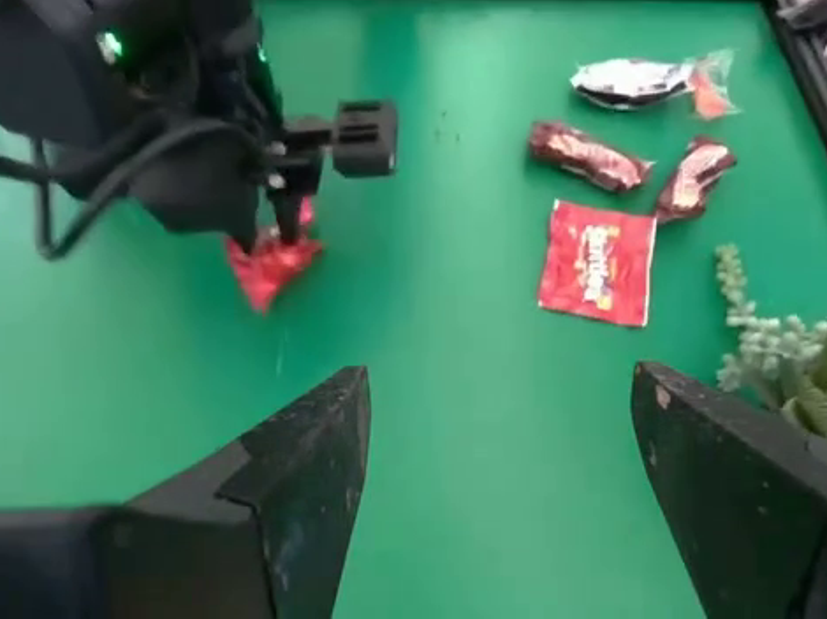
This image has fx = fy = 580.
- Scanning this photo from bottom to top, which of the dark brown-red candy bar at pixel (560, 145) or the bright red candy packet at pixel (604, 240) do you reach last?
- The dark brown-red candy bar
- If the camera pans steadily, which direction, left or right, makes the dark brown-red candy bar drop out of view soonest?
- Left
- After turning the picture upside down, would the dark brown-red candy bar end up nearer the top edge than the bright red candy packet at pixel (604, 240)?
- No
